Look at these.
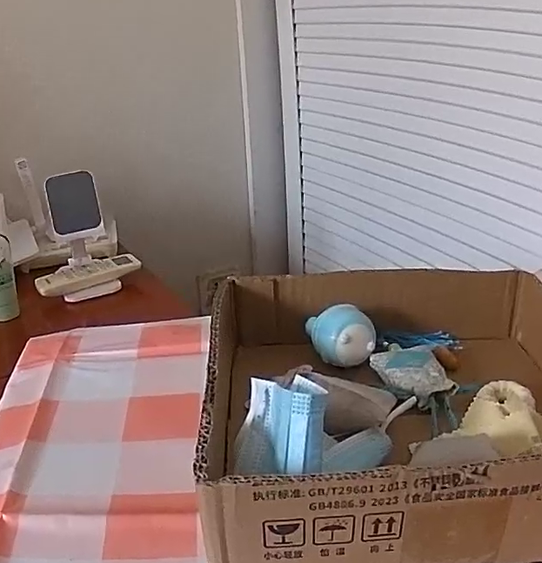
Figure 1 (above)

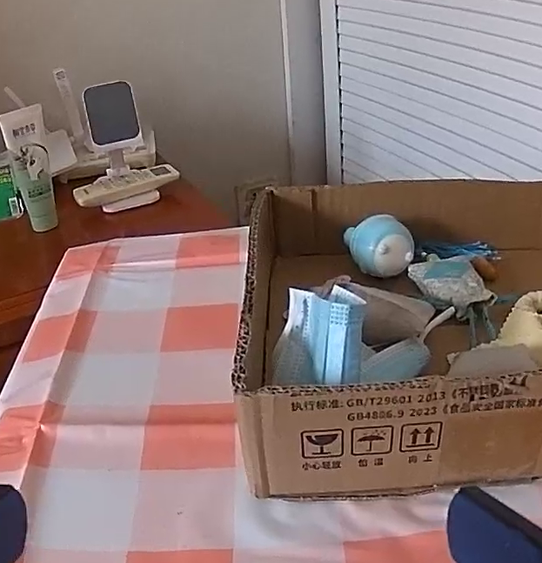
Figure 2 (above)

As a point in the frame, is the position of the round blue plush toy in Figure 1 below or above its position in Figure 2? below
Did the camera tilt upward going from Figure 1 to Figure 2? no
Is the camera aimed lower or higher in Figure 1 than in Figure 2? higher
